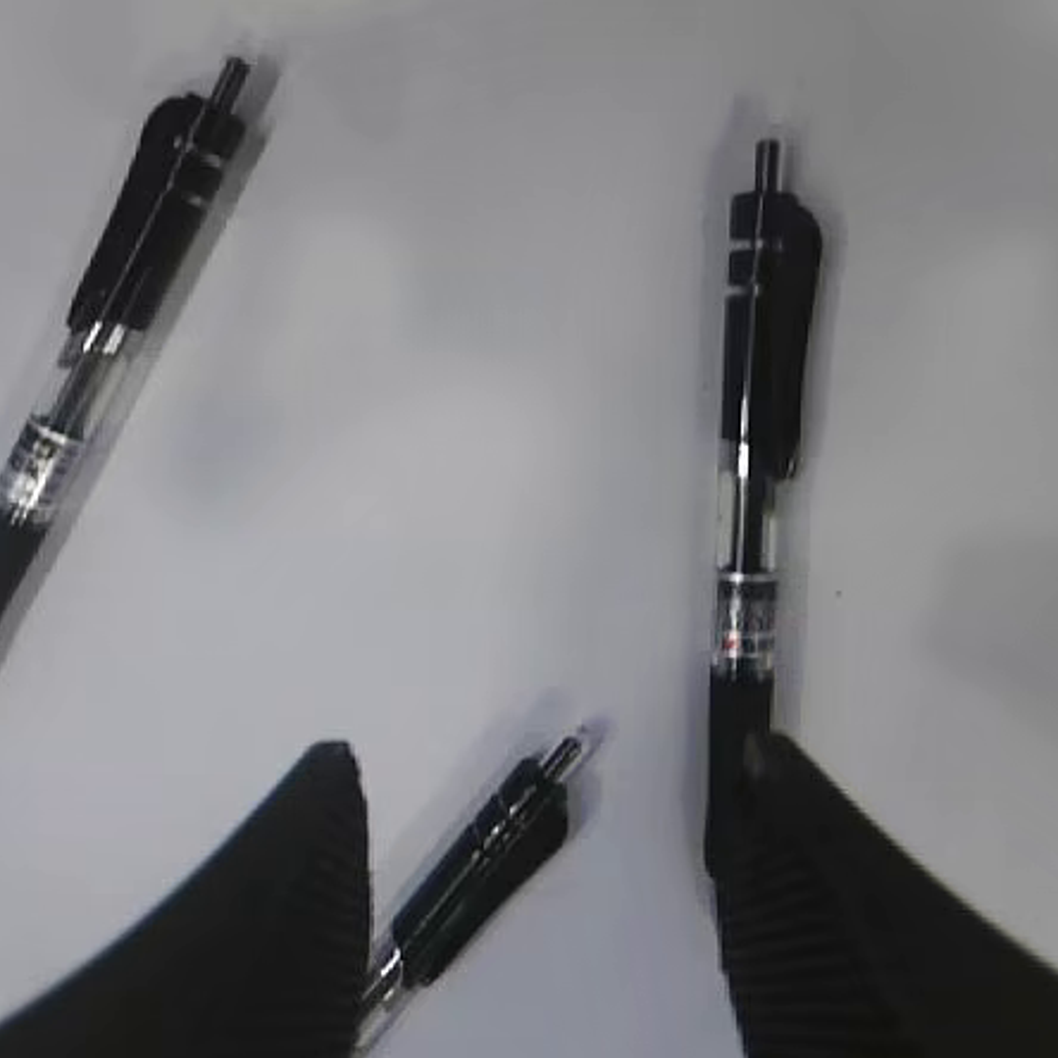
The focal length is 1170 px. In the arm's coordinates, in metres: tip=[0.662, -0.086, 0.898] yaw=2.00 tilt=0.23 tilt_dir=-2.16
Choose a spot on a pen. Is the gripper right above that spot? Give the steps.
Pen: pixel (191, 137)
Where the gripper would land: (592, 537)
Offset right in the image ≈ -0.072 m
Offset up in the image ≈ 0.071 m
Image right, in the arm's axes = (cos(yaw), sin(yaw)) = (cos(2.00), sin(2.00)) = (-0.416, 0.909)
Image up, in the arm's axes = (-sin(yaw), cos(yaw)) = (-0.909, -0.416)
Move = offset right · image right + offset up · image up = -0.072 · (-0.416, 0.909) + 0.071 · (-0.909, -0.416) = (-0.035, -0.095) m
New position = tip + move = (0.662, -0.086) + (-0.035, -0.095) = (0.627, -0.181) m
Length of the move = √((-0.035)² + (-0.095)²) = 0.101 m
Lined up (within 0.02 m)? 0.101 ≥ 0.02, so no
